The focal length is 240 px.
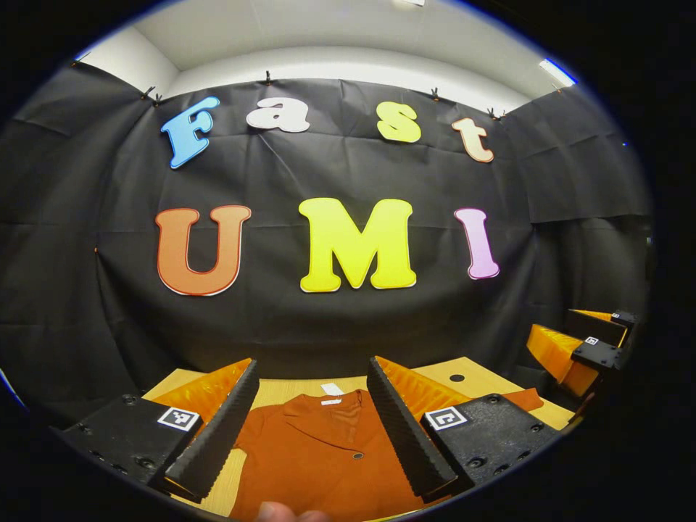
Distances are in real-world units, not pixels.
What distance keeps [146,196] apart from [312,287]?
2.193 ft

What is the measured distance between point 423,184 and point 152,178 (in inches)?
37.02

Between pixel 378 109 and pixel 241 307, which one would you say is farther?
pixel 378 109

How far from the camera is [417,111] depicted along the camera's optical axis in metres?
0.76

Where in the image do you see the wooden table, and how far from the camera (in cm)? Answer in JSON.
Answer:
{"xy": [472, 370], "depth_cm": 66.0}

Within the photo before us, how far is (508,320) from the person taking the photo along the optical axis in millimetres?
781

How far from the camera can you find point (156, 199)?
1.779ft

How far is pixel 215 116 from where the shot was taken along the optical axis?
59.7 centimetres

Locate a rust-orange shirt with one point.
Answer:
[320,453]

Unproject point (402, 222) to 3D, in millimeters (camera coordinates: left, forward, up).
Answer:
(-167, 688, 133)

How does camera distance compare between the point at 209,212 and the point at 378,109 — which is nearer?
the point at 209,212

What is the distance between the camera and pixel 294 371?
641 mm

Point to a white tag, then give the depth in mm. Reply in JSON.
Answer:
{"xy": [332, 391], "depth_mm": 598}

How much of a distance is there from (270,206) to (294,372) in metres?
0.58

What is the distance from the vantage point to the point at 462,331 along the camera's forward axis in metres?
0.74

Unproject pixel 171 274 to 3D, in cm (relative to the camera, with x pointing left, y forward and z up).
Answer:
(52.1, 54.4, -4.4)

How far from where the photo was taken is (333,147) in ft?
2.22

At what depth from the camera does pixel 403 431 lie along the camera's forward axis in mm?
67

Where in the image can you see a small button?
[357, 456]

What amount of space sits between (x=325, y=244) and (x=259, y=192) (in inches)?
10.51
